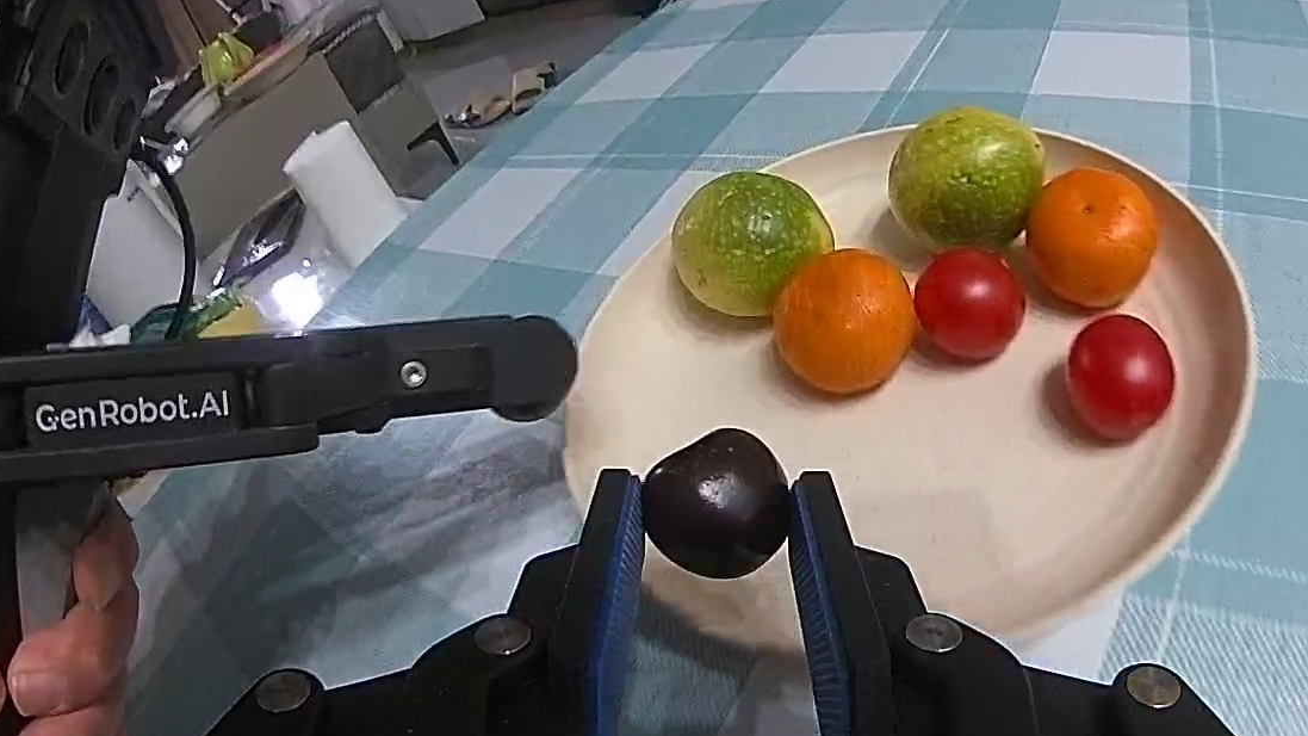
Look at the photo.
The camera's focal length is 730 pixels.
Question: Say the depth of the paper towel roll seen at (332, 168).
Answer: Approximately 55.7 cm.

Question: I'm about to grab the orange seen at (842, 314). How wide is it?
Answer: Just about 4.0 cm.

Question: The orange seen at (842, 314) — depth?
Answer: It's roughly 19.3 cm from the lens.

